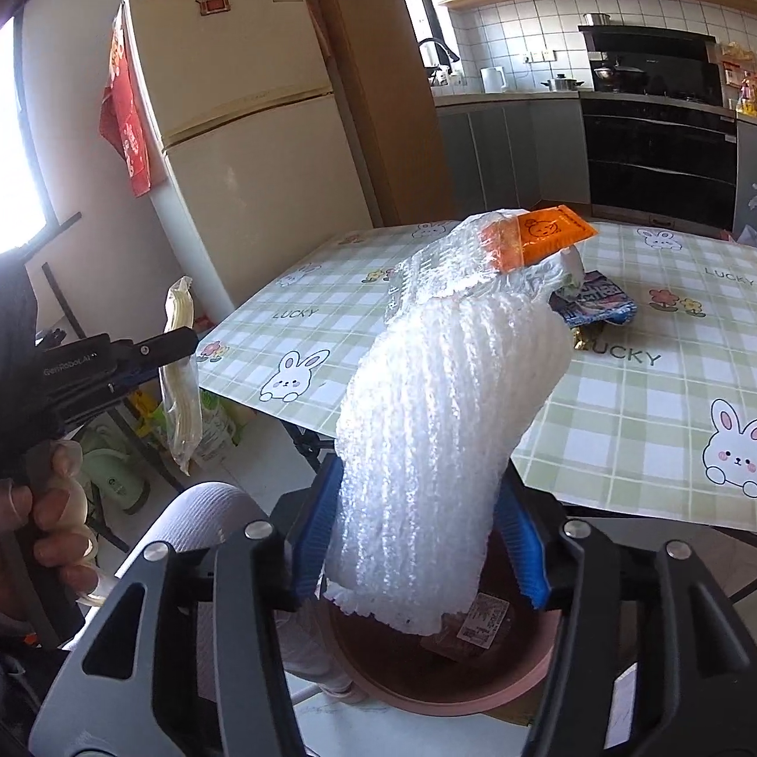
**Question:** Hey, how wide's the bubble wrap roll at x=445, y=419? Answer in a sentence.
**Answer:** Measured across, the bubble wrap roll at x=445, y=419 comes to 0.054 metres.

